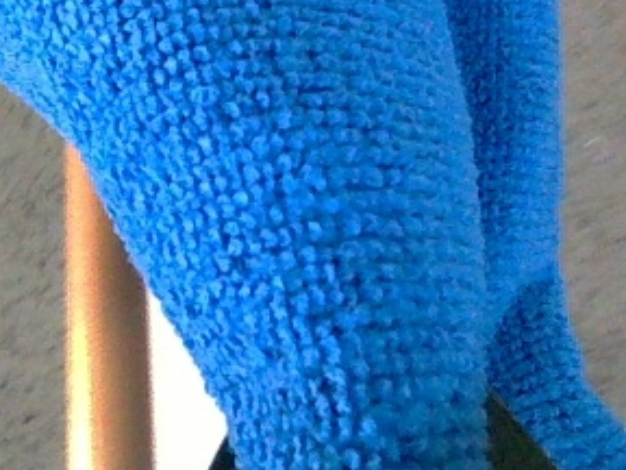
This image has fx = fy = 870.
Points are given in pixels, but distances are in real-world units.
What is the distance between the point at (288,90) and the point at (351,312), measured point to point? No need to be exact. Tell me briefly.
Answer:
About 2 cm apart.
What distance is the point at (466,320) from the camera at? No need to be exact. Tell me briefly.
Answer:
The point at (466,320) sits about 7 cm away.
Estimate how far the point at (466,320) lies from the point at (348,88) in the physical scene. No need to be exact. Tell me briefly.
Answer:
Around 2 cm.
